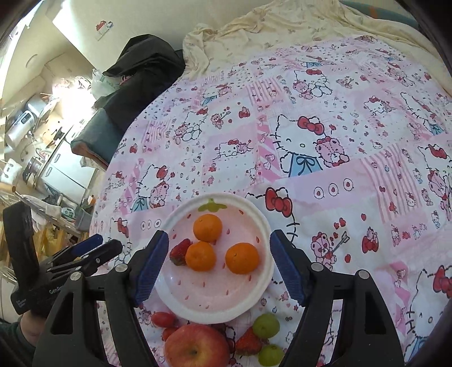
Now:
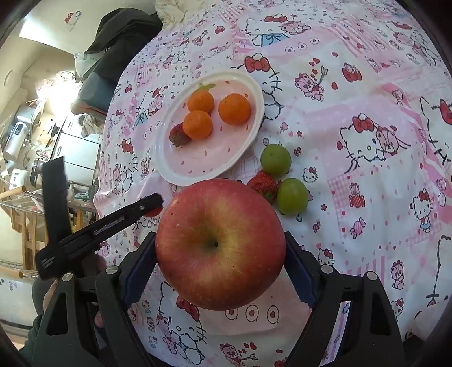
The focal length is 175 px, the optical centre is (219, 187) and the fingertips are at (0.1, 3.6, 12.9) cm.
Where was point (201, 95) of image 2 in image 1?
[210, 226]
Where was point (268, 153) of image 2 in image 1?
[261, 325]
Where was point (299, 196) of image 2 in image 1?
[276, 360]
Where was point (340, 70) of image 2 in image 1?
[360, 240]
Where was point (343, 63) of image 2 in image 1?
[367, 229]
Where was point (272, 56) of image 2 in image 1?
[298, 200]
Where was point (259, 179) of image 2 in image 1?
[247, 342]
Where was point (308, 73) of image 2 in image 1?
[328, 235]
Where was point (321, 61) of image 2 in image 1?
[347, 225]
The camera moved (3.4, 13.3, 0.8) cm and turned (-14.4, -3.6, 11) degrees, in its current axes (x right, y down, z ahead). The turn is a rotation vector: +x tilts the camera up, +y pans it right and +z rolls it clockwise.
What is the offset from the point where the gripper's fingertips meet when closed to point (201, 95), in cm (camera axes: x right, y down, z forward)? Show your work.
Match in image 1: (210, 226)
Lens distortion: too large to triangulate
Depth ≈ 24.2 cm
Right of the camera ≈ -2.6 cm
Down from the camera ≈ -14.2 cm
From the fingertips = (right, down, depth) - fingertips = (-2.6, -14.2, 24.2) - (0.1, 3.6, 12.9) = (-2.7, -17.8, 11.3) cm
Between the fingers? no
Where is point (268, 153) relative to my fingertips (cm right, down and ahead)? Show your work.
Match in image 1: (261, 325)
Lens distortion: too large to triangulate
Depth ≈ 16.4 cm
Right of the camera ≈ 4.9 cm
Down from the camera ≈ -3.3 cm
From the fingertips = (right, down, depth) - fingertips = (4.9, -3.3, 16.4) - (0.1, 3.6, 12.9) = (4.8, -6.9, 3.5) cm
Between the fingers? no
